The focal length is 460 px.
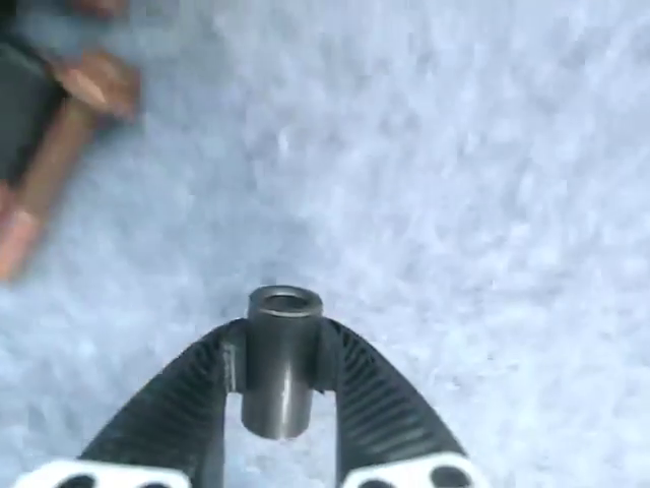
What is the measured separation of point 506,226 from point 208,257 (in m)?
0.088

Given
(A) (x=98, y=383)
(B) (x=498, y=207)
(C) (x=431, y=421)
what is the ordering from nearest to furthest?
(C) (x=431, y=421) < (B) (x=498, y=207) < (A) (x=98, y=383)

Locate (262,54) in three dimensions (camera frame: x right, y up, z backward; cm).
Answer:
(-1.8, 4.9, -11.8)

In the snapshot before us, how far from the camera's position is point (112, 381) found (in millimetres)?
153

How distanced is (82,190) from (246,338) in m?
0.065

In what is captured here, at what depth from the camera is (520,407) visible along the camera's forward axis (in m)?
0.154

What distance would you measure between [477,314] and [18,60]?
0.137 metres

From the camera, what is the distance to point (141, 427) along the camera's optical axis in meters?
0.084

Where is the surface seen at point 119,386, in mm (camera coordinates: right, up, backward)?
(-72, -48, -154)

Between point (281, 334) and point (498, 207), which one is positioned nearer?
point (281, 334)

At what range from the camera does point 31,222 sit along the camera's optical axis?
0.405 ft

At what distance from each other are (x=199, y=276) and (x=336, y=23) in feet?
0.266

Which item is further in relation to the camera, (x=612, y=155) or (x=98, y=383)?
(x=98, y=383)

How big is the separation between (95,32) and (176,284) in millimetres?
71

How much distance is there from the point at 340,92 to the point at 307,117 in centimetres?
1.1

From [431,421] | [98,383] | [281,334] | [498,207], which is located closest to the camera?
[431,421]

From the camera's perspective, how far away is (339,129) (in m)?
0.125

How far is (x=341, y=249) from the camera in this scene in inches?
5.37

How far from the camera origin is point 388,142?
126 mm

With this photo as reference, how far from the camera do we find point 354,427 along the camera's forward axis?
3.39 inches

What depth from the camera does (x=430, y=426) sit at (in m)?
0.086

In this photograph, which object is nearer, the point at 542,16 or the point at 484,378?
the point at 542,16

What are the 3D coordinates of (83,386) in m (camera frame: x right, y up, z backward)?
(-0.084, -0.048, -0.154)
